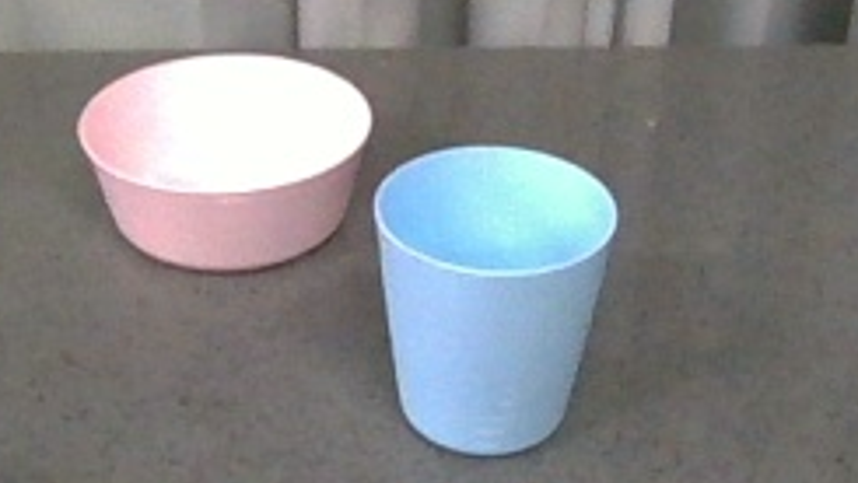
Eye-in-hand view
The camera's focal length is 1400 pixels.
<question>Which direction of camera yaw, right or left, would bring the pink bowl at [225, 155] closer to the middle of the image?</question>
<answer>left</answer>
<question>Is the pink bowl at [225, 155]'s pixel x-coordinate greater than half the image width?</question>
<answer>no</answer>
